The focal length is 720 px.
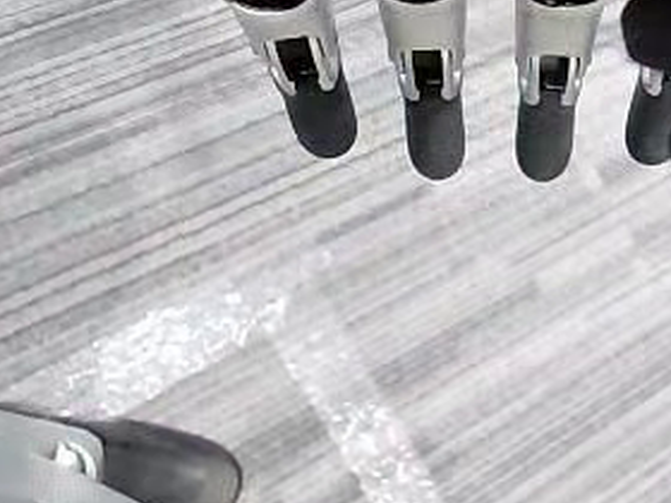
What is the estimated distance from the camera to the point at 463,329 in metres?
0.58

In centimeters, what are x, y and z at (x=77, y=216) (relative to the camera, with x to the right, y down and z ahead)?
(-17.0, -2.0, 56.2)

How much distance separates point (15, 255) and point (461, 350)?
31.6 cm

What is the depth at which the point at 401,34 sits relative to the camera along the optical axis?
0.17 metres

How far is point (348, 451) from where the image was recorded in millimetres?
556

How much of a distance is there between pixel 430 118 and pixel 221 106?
16.18 inches

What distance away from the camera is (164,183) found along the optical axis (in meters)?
0.57

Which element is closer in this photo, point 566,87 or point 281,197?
point 566,87

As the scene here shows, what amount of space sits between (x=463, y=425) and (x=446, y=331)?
7.7 cm

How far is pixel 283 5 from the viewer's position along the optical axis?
14.3cm

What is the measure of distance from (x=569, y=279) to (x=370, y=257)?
17.1 cm

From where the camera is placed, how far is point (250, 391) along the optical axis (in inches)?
21.83

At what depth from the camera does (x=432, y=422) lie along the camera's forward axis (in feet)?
1.85

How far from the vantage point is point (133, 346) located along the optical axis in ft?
1.81

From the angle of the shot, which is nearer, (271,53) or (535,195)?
(271,53)

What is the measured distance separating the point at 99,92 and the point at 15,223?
0.350 ft

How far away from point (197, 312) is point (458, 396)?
0.674 feet

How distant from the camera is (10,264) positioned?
55.3cm

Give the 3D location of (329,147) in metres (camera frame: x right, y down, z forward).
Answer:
(0.000, -0.025, 0.190)

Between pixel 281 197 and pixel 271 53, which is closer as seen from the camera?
pixel 271 53

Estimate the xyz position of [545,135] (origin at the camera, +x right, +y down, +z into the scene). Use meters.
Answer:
(0.055, -0.031, 0.191)
